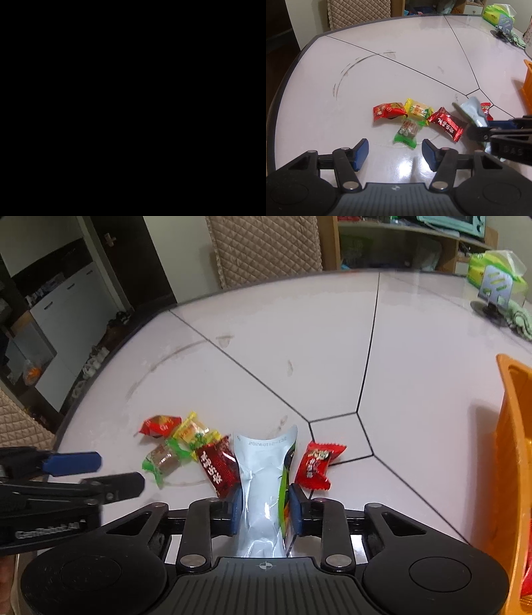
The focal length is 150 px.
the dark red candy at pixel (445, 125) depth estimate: 0.210 m
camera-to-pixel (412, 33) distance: 0.384 m
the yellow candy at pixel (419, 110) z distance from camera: 0.224 m
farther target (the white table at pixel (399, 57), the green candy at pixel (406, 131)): the white table
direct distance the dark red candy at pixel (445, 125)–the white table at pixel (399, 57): 0.183 m
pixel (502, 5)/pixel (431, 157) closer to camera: pixel (431, 157)
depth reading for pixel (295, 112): 0.221 m
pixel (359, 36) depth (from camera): 0.362 m
